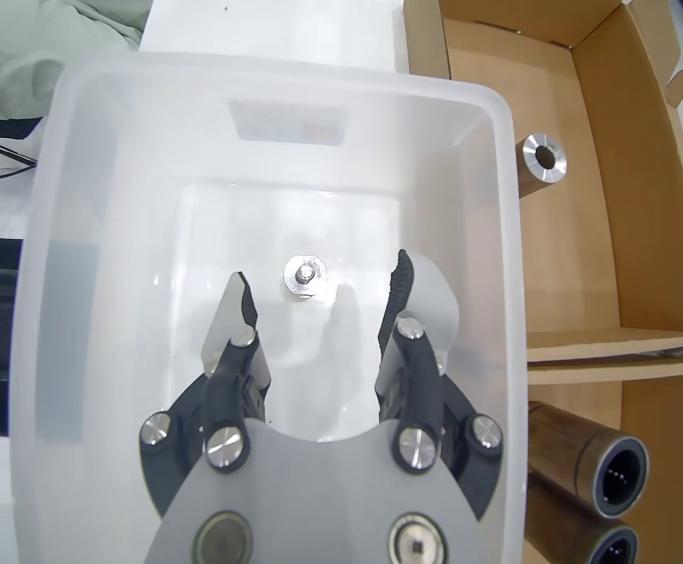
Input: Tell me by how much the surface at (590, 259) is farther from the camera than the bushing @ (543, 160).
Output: Roughly 4.6 cm.
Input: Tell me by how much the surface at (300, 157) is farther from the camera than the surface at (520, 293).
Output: Roughly 5.8 cm.
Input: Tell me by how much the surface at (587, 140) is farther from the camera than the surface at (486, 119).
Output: Roughly 12.3 cm.
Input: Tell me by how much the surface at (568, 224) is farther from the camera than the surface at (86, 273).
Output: Roughly 10.2 cm.
